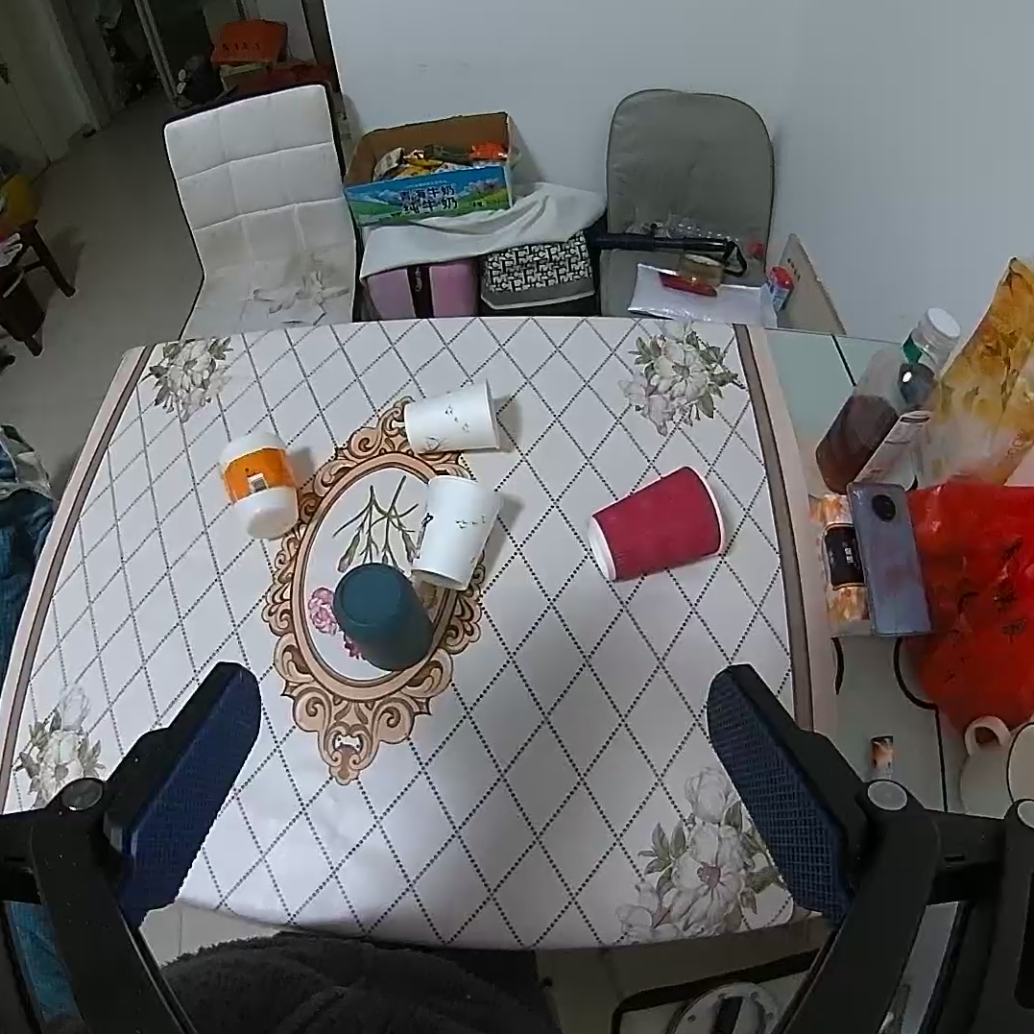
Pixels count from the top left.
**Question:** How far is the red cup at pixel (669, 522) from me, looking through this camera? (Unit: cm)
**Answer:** Approximately 54.8 cm.

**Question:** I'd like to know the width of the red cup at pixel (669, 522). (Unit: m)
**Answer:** Looks like 0.083 m.

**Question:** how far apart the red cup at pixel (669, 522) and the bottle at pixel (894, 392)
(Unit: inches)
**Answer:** Roughly 10.4 in.

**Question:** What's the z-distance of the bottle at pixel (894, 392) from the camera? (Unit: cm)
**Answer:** The camera is 46.4 cm from the bottle at pixel (894, 392).

